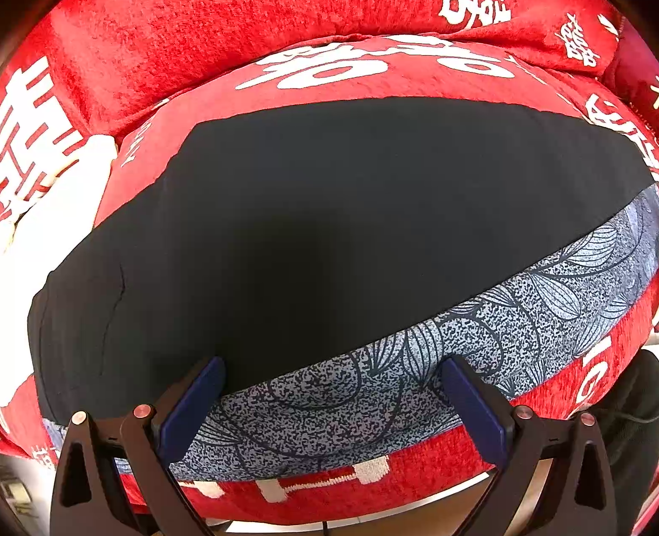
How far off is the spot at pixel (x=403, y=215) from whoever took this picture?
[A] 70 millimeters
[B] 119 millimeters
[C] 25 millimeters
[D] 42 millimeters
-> B
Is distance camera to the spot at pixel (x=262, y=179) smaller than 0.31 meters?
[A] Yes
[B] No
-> A
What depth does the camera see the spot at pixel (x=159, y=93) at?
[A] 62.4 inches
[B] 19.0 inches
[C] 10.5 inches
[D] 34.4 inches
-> C
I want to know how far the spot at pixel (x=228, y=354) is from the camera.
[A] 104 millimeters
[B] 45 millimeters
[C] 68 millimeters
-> A
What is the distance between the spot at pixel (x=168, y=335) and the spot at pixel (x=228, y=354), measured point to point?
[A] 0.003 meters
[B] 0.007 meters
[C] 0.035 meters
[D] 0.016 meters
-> C
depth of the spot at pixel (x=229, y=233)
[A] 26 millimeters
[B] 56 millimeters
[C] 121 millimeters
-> C
